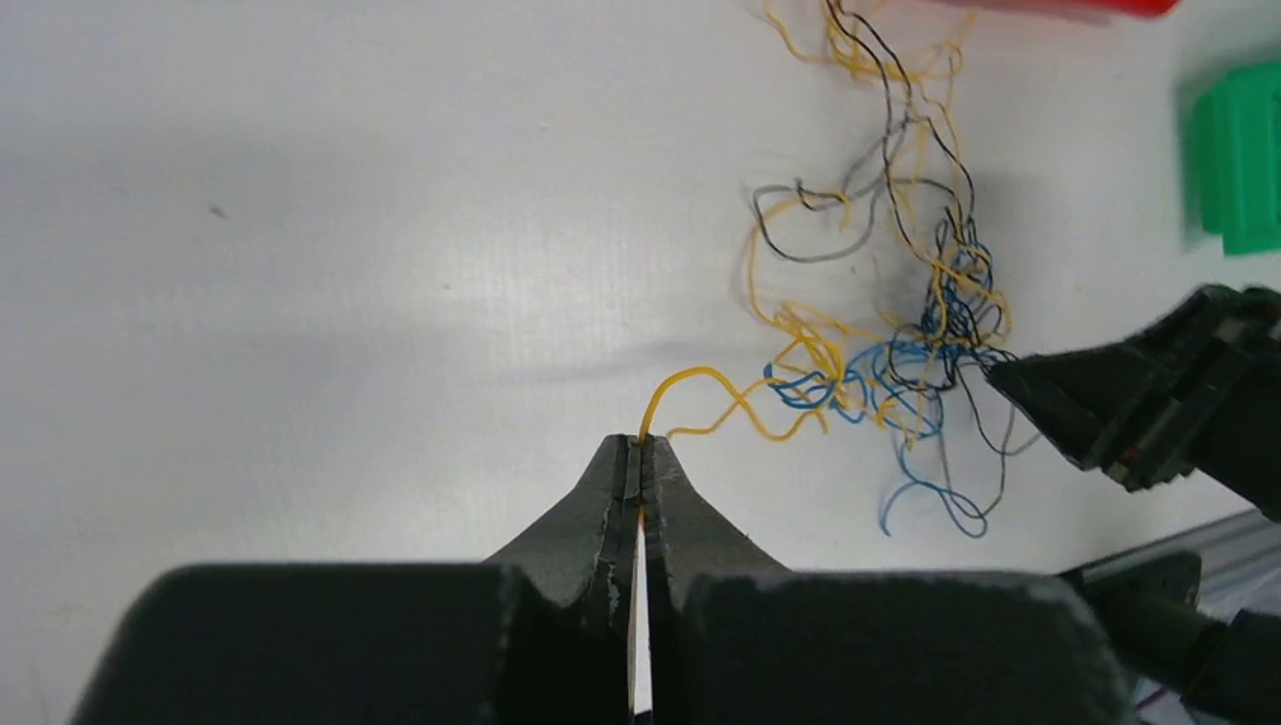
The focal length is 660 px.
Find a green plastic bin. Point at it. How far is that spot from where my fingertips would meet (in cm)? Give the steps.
Where the fingertips would meet: pixel (642, 450), depth ≈ 14.9 cm
Green plastic bin: pixel (1234, 144), depth ≈ 42.1 cm
Ahead = object depth − fingertip depth = 42.1 − 14.9 = 27.2 cm
Right of the fingertips ≈ 38.2 cm
Down from the fingertips ≈ -16.5 cm
Total distance = √(ahead² + right² + down²) = √(27.2² + 38.2² + (-16.5)²) = 49.7 cm
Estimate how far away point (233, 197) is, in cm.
24.5
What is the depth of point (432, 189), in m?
0.27
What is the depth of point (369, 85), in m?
0.26
